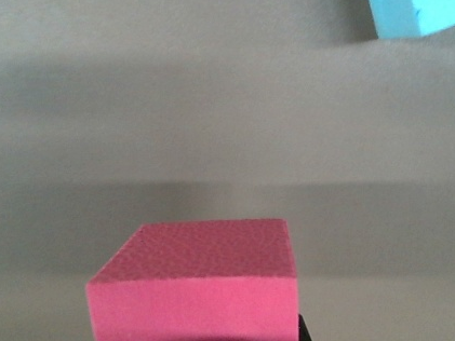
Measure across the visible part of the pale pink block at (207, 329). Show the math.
Actual size ≈ 5.5 cm
Opposite edges: (94, 333), (297, 326)
Size in pixels = √((297 - 94)² + (333 - 326)²) = 203 px
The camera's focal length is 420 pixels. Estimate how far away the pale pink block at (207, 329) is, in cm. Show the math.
Depth = focal length × actual size / size in pixels = 420 × 5.5 / 203 = 11.4 cm
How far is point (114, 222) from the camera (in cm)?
26.3
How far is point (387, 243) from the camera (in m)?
0.260
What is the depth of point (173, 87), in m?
0.235
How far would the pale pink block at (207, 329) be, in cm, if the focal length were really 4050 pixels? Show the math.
Depth = focal length × actual size / size in pixels = 4050 × 5.5 / 203 = 109.7 cm
